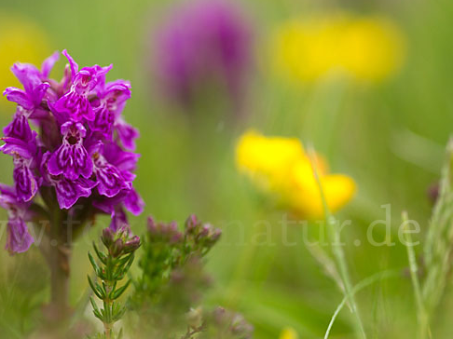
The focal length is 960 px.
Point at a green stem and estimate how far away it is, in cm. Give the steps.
Pixel: (59, 264)
Edges: (57, 209), (61, 318)
Size in pixels = √((61 − 57)² + (318 − 209)²) = 109 px
Real size ≈ 2.2 cm
Distance from the camera = focal length × real size ÷ size in pixels = 960 × 2.2 ÷ 109 = 19.4 cm
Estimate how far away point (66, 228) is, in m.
0.193
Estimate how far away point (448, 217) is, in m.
0.205
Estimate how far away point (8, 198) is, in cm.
18.9
